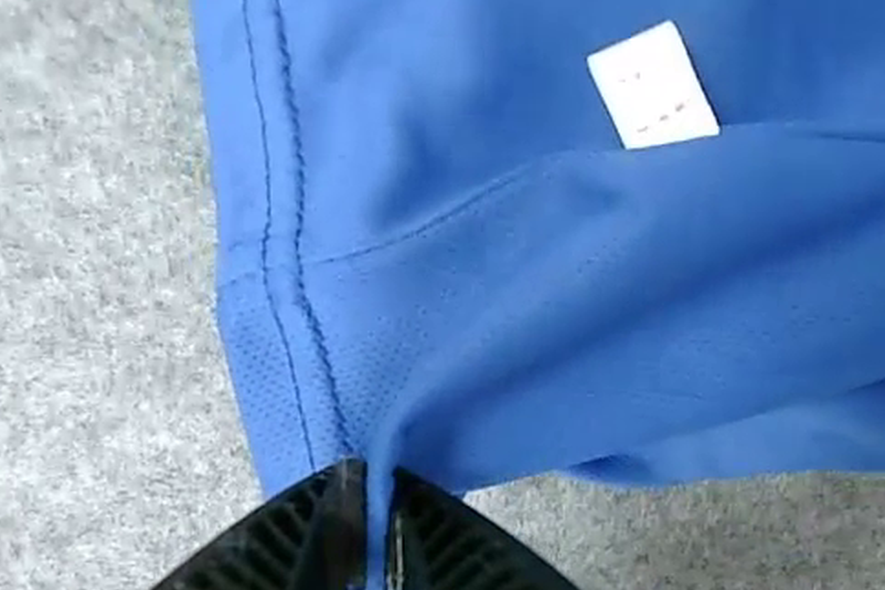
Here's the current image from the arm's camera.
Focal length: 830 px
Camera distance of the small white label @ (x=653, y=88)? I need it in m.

About 0.159 m.

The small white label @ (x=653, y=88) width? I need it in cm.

About 1.7 cm, judging by the image.

